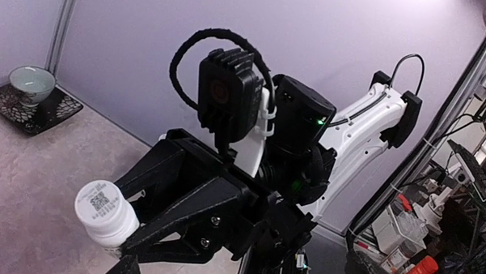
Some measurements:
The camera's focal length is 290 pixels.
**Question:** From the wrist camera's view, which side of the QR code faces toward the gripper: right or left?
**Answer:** right

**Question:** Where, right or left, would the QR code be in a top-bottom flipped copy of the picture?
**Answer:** left

